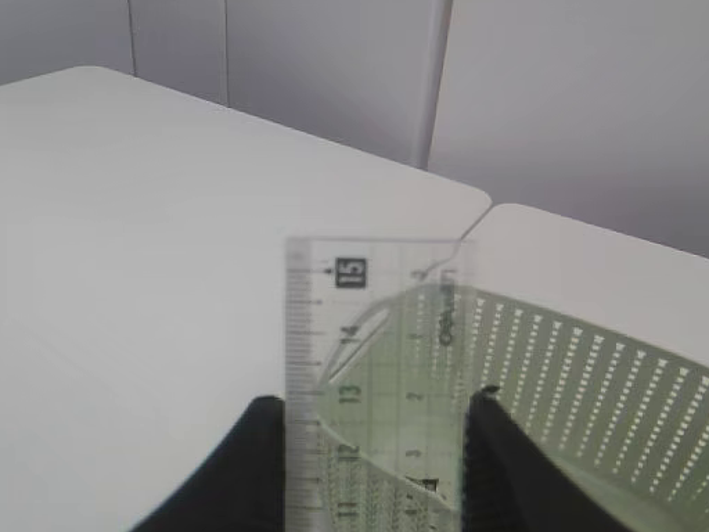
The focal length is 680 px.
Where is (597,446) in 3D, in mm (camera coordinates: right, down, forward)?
(141, 105, 395)

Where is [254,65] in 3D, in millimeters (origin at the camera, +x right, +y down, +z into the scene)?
(-125, -249, 854)

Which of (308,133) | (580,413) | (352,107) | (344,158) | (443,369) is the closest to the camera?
(443,369)

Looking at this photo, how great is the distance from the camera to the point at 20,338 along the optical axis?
454mm

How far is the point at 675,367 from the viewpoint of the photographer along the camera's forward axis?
35.8 centimetres

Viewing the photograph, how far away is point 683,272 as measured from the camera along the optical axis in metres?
0.607

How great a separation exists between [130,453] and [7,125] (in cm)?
49.7

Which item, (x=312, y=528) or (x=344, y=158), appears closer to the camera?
(x=312, y=528)

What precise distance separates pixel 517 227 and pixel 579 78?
159mm

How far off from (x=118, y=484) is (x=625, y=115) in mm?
548

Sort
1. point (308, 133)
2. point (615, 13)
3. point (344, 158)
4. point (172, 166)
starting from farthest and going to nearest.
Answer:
1. point (308, 133)
2. point (344, 158)
3. point (172, 166)
4. point (615, 13)

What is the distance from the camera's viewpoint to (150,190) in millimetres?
644

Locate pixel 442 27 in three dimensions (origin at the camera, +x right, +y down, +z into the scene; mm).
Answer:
(91, -247, 708)

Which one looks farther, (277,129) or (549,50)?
(277,129)

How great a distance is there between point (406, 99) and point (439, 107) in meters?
0.041

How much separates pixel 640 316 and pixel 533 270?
3.64 inches

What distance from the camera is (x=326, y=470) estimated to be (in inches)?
4.57

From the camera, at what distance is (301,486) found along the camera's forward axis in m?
0.117

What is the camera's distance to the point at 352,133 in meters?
0.821

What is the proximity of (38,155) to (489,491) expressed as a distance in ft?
2.253

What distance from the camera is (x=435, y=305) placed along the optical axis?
0.112 meters

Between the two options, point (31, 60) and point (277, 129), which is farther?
point (31, 60)

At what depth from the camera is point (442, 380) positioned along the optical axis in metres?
0.115
